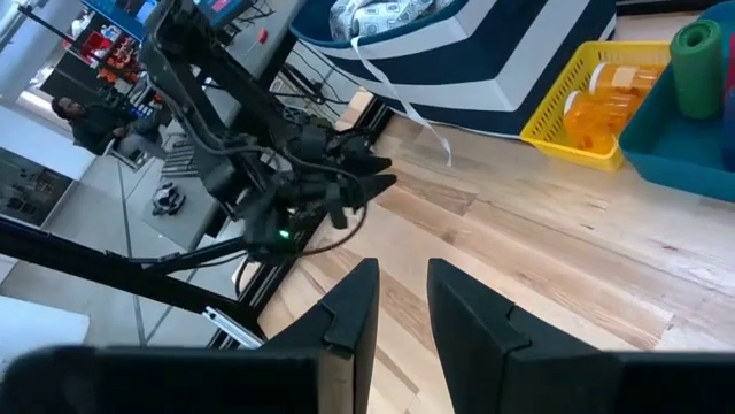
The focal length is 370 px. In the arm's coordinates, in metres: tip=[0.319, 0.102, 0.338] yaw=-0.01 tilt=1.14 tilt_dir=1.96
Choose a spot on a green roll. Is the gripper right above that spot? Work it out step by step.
Green roll: at (697, 39)
Going straight down, the gripper lands at: (641, 412)
Error right in the image ≈ 0.171 m
Error up in the image ≈ 0.288 m
Image right, in the arm's axes = (cos(yaw), sin(yaw)) = (cos(-0.01), sin(-0.01)) = (1.000, -0.010)
Image up, in the arm's axes = (-sin(yaw), cos(yaw)) = (0.010, 1.000)
Move = error right × image right + error up × image up = 0.171 × (1.000, -0.010) + 0.288 × (0.010, 1.000) = (0.174, 0.286) m
New position = tip + move = (0.319, 0.102) + (0.174, 0.286) = (0.493, 0.388) m
Length of the move = √(0.174² + 0.286²) = 0.335 m
Lined up (within 0.02 m)? 0.335 ≥ 0.02, so no
